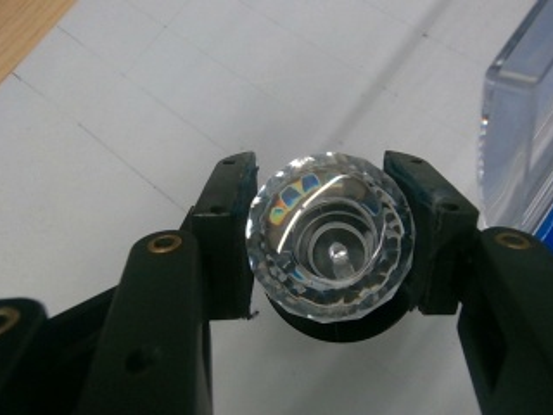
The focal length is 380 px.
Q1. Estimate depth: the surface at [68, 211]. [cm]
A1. Maybe 16.7 centimetres.

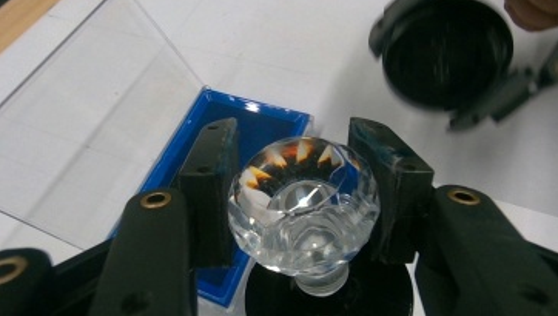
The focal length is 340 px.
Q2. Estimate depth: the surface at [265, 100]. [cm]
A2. Maybe 26.1 centimetres.

